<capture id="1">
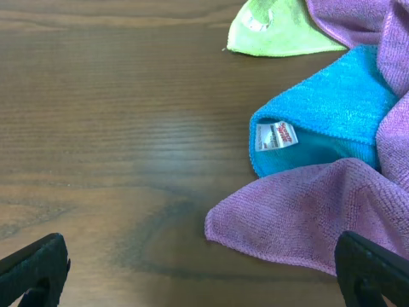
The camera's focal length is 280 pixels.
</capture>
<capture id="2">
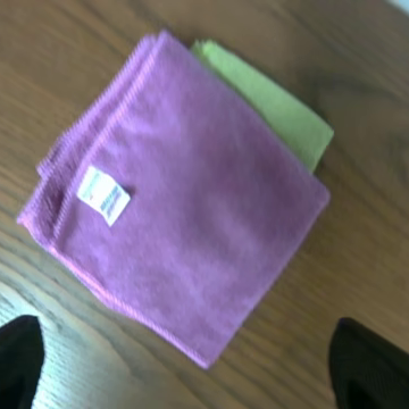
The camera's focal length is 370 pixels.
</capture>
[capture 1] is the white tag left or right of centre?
right
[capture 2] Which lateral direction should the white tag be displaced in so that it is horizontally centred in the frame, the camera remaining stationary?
right
